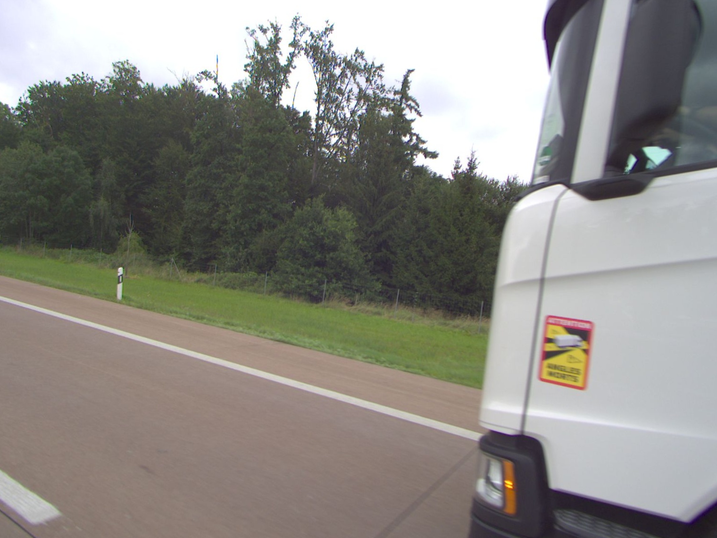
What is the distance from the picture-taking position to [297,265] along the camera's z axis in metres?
37.2

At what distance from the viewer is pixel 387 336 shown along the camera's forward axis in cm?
1901

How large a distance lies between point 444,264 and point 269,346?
93.7 ft

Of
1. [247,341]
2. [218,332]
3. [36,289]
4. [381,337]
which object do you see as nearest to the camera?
[247,341]

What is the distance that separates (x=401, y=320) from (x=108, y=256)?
131 ft

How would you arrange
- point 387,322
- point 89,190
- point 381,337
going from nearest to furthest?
point 381,337 → point 387,322 → point 89,190

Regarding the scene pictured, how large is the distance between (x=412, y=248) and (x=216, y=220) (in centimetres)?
2448

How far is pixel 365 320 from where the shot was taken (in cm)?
2403

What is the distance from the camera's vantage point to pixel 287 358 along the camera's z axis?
8275 millimetres

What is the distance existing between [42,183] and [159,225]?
14015 millimetres

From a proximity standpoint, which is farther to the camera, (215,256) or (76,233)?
(76,233)

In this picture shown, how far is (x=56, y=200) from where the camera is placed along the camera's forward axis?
5928cm

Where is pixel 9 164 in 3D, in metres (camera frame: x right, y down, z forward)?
(-43.68, -12.60, 56.77)

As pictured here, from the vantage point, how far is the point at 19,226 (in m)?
59.9

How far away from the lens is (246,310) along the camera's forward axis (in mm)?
22005

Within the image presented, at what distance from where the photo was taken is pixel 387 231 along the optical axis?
43.7 meters

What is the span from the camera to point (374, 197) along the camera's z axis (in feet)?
147

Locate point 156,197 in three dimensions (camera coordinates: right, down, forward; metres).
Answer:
(-27.29, -9.28, 62.19)

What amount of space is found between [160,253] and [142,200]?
900 cm

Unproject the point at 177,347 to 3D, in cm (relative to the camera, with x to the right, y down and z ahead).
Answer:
(-309, 129, 782)

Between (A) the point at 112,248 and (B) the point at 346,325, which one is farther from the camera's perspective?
(A) the point at 112,248

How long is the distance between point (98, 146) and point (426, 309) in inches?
2255

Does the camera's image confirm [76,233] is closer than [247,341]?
No
